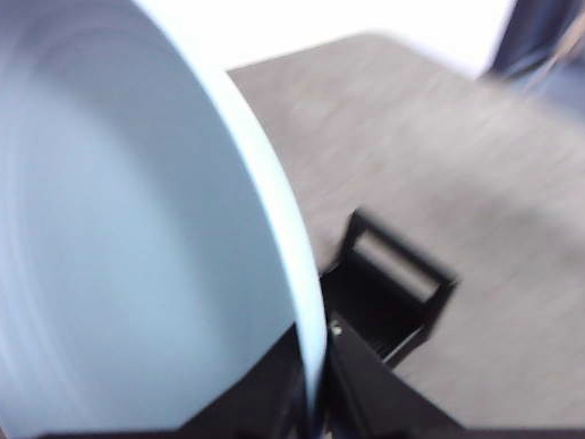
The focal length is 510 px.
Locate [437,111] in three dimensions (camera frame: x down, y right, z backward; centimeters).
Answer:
(-17.2, 23.1, -81.4)

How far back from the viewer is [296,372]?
0.099m

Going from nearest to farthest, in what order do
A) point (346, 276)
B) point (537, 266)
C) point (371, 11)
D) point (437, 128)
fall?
point (346, 276) → point (537, 266) → point (437, 128) → point (371, 11)

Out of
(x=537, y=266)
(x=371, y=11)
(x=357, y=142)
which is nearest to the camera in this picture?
(x=537, y=266)

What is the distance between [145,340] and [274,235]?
4.15 inches

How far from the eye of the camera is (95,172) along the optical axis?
7.10 inches

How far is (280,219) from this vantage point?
4.09 inches

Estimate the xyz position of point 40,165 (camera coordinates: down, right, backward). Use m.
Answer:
(-0.020, -0.092, -0.194)

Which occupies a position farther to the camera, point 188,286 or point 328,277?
point 328,277

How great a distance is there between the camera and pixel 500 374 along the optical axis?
458mm

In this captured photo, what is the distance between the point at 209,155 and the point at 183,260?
4.1 centimetres

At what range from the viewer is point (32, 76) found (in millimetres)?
180

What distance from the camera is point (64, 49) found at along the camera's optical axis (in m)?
0.166

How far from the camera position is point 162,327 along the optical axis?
180 millimetres

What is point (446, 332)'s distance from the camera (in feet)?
1.599

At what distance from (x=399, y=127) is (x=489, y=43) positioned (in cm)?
90.9

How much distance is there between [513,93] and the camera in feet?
2.954

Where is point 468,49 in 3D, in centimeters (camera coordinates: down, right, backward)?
(-46.6, 48.2, -139.8)

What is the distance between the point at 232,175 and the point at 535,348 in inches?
17.69

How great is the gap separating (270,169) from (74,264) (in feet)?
0.411

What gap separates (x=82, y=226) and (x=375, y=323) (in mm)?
337

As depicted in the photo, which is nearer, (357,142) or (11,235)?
(11,235)

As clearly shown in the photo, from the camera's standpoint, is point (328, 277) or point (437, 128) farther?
point (437, 128)
